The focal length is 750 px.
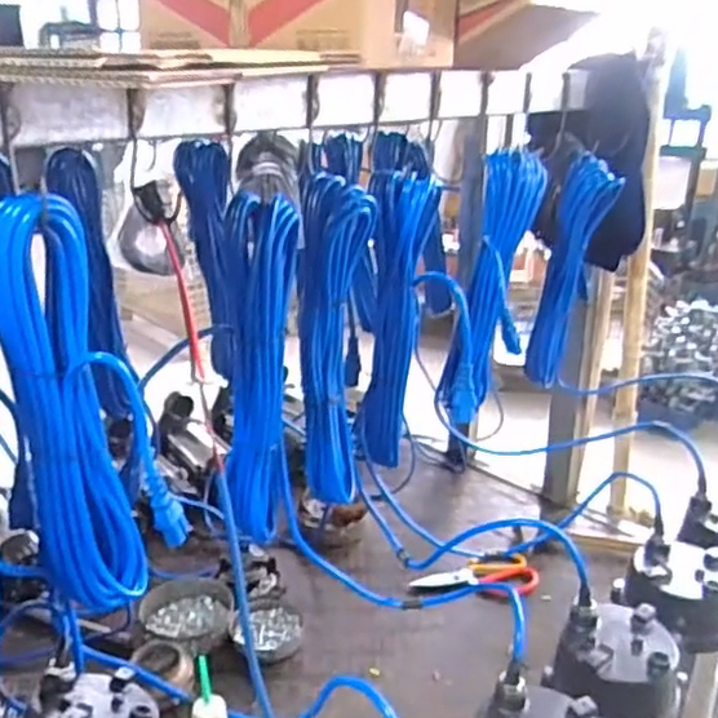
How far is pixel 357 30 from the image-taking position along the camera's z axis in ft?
2.308

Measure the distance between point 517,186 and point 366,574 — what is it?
0.673m

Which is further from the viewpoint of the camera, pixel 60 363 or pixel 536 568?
pixel 536 568

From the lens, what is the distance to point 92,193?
90.5 centimetres

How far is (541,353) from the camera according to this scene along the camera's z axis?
116.4cm

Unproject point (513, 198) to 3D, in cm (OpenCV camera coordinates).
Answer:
(19.0, -19.8, 92.7)

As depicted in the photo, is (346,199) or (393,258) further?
(393,258)

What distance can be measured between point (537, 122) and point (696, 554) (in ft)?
2.076

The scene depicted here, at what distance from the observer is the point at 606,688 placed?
2.311 ft

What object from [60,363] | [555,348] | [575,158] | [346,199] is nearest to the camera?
[60,363]

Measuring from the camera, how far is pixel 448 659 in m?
1.056

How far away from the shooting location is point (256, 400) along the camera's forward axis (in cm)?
73.8

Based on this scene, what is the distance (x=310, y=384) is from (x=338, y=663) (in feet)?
1.551

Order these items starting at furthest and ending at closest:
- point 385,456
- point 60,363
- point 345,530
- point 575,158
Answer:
1. point 345,530
2. point 575,158
3. point 385,456
4. point 60,363

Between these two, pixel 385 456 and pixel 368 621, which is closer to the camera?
pixel 385 456

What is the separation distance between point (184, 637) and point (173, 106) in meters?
0.761

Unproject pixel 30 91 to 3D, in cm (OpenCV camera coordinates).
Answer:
(-23.9, -19.5, 54.8)

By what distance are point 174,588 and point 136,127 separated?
0.784 m

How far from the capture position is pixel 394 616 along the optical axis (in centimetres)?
112.8

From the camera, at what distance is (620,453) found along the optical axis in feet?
4.500

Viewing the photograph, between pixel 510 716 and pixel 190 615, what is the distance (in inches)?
23.72

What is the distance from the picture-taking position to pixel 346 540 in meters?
1.299

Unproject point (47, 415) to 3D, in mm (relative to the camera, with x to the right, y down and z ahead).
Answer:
(-242, 44, 584)
